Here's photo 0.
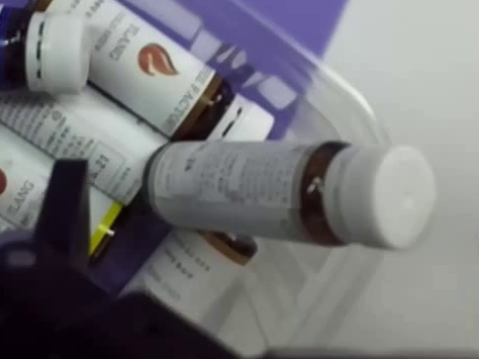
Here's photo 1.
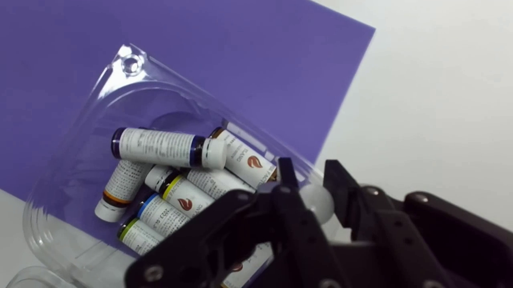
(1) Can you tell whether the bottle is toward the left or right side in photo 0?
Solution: right
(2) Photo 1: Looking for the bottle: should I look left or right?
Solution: left
